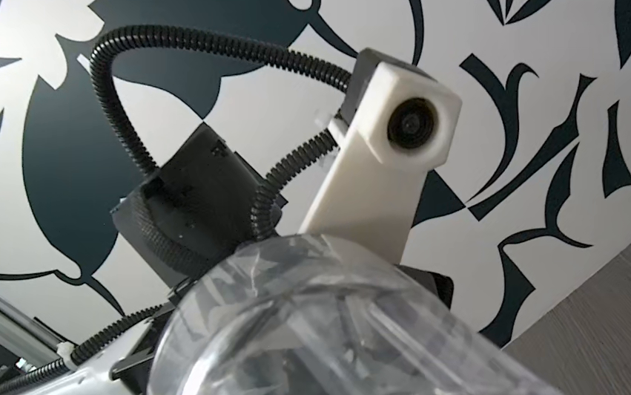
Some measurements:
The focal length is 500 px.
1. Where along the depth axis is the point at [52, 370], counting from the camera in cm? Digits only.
39.6
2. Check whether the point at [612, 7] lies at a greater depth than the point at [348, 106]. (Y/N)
Y
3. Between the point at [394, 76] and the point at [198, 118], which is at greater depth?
point at [198, 118]
